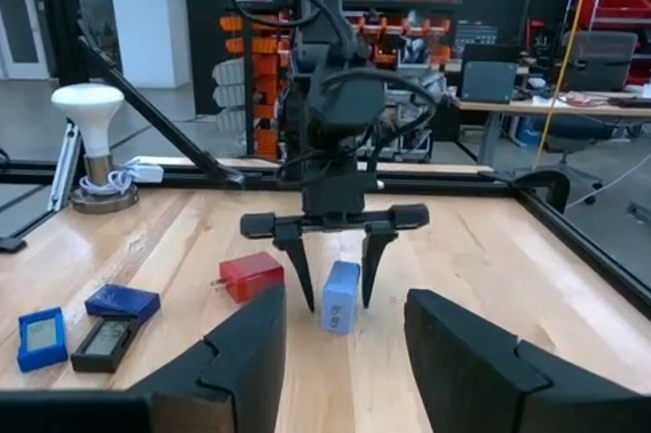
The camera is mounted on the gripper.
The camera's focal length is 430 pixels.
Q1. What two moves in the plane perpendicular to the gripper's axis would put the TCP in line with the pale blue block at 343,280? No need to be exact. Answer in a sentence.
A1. Move the gripper 3 centimetres to the right and 13 centimetres down.

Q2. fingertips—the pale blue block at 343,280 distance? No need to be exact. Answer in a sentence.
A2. That's about 30 centimetres.

